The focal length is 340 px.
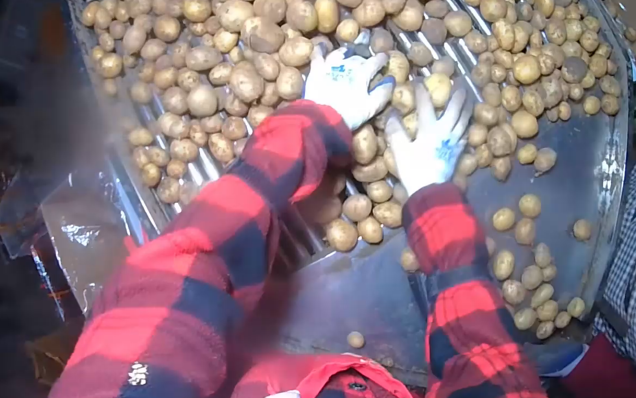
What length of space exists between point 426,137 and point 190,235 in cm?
32.7

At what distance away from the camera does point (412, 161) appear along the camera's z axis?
435 mm

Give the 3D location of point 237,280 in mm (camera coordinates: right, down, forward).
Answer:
(-73, 77, 300)

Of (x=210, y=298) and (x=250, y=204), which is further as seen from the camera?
(x=250, y=204)

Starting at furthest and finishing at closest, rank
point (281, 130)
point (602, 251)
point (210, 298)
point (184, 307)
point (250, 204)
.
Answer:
point (602, 251) > point (281, 130) > point (250, 204) > point (210, 298) > point (184, 307)

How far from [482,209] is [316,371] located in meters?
0.429

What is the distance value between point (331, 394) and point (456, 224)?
9.29 inches

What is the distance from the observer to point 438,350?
0.312 m

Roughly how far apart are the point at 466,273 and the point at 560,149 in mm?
373

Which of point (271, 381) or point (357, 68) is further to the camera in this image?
point (357, 68)

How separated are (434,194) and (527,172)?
266 mm

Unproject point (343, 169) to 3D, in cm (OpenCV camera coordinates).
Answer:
(3.9, -4.6, 52.1)

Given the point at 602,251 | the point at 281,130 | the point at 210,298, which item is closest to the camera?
the point at 210,298

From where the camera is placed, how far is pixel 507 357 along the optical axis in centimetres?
25.6

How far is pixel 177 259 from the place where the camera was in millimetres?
249

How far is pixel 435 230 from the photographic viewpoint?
379mm

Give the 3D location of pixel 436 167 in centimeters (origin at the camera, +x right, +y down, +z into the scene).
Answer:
(15.9, -4.0, 43.1)

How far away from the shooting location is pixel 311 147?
1.150ft

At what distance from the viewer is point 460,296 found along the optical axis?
1.077 ft

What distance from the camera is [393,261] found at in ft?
1.819

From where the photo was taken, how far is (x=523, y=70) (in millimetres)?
448

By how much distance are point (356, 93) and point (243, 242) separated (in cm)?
25.1

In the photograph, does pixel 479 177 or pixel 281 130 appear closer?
pixel 281 130
